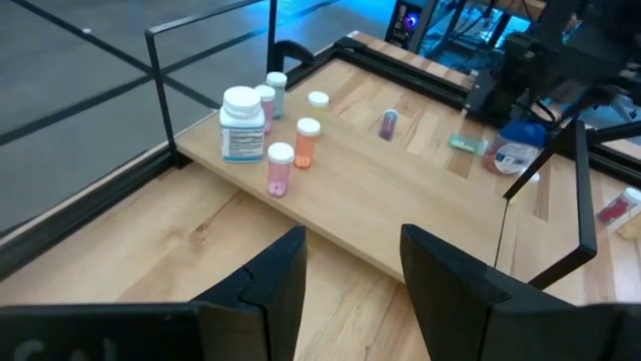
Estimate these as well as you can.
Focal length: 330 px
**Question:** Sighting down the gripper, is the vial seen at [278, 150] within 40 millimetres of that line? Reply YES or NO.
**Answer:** NO.

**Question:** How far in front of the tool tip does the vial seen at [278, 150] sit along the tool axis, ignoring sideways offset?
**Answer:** 225 millimetres.

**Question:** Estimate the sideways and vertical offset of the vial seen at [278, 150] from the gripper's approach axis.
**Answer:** 56 millimetres left, then 26 millimetres down.

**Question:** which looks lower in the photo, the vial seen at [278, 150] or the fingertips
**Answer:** The fingertips.

